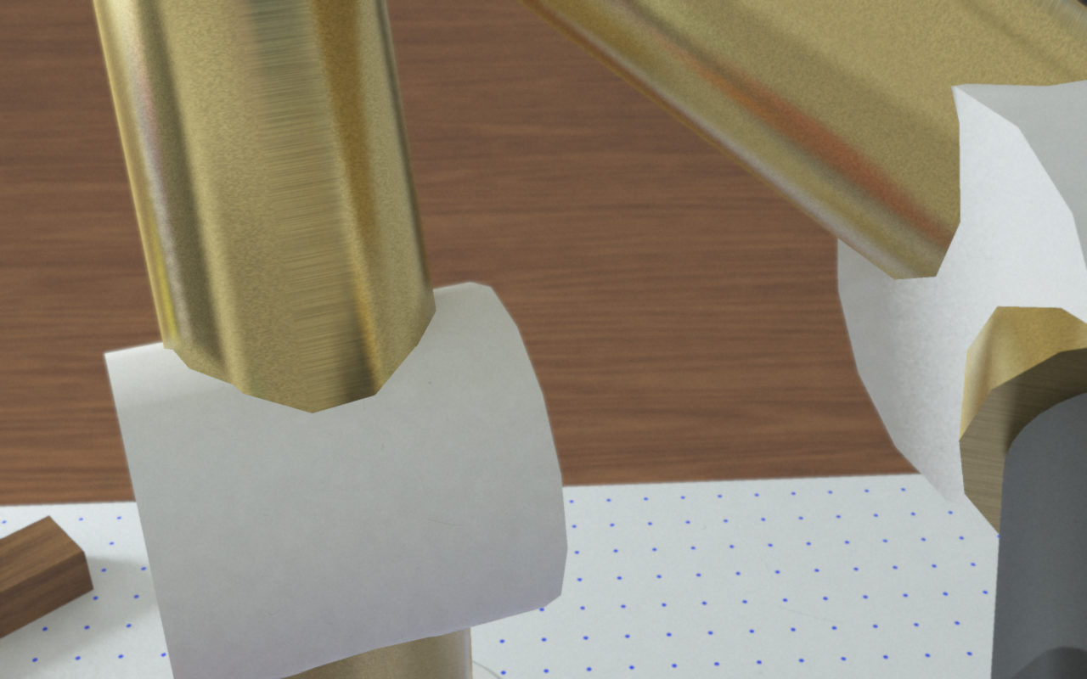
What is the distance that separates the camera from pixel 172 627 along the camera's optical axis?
14.68 inches

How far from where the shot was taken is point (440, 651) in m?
0.440

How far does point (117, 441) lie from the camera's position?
6.287ft

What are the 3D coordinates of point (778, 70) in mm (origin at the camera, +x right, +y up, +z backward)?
(54, 62, -330)

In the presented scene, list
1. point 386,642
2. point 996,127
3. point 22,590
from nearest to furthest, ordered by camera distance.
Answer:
point 996,127 < point 386,642 < point 22,590

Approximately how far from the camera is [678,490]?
689mm

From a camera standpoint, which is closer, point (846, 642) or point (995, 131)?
point (995, 131)

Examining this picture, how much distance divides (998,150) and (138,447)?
8.86 inches

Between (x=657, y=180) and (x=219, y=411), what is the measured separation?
2193 millimetres

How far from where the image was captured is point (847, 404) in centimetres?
198.1

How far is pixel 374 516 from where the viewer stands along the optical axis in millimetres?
383

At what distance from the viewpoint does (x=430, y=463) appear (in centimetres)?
38.9

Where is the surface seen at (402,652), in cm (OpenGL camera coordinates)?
(-4.2, -9.3, -42.6)

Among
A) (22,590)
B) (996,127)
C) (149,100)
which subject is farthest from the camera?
(22,590)

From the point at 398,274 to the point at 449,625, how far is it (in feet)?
0.339

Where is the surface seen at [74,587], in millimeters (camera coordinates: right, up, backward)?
(-205, -109, -624)

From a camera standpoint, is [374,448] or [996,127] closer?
[996,127]

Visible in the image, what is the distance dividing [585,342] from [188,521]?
174.7cm

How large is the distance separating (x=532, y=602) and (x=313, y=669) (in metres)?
0.067

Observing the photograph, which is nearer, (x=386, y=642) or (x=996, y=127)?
(x=996, y=127)

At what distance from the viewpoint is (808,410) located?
1.970 meters

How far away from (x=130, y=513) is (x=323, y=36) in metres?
0.369

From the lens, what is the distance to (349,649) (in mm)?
404
